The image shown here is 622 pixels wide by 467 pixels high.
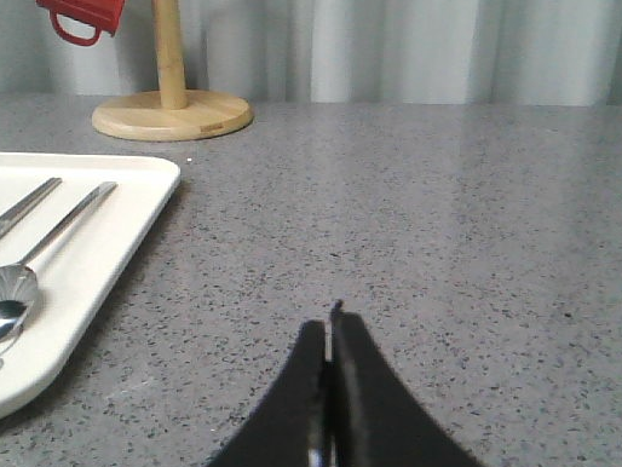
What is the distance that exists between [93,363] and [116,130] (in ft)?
1.032

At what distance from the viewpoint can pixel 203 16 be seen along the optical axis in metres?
0.624

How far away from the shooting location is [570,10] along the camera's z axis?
1.992 feet

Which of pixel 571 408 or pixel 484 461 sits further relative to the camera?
pixel 571 408

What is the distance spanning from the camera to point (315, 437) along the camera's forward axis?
0.079 m

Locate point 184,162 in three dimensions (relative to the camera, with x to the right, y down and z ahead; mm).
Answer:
(-102, -57, 479)

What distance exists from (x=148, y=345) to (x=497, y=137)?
0.401m

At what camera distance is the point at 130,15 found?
24.78 inches

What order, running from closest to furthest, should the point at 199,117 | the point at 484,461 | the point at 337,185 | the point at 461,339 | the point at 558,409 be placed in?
1. the point at 484,461
2. the point at 558,409
3. the point at 461,339
4. the point at 337,185
5. the point at 199,117

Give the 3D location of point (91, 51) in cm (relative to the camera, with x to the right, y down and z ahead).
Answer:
(-23.8, -19.8, 64.4)

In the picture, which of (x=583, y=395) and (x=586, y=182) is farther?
(x=586, y=182)

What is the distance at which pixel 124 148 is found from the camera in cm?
50.6

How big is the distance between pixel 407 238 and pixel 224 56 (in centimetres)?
37.1

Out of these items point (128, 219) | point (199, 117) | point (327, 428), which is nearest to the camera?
point (327, 428)

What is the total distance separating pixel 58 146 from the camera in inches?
19.95

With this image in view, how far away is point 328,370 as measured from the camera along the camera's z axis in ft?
0.306

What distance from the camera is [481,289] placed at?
0.315m

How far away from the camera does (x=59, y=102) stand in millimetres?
631

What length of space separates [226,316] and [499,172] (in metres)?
0.276

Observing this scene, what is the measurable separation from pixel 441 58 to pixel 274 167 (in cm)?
27.2

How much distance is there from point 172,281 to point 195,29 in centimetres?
40.0

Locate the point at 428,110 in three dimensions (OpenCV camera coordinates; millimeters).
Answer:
(127, -132, 633)
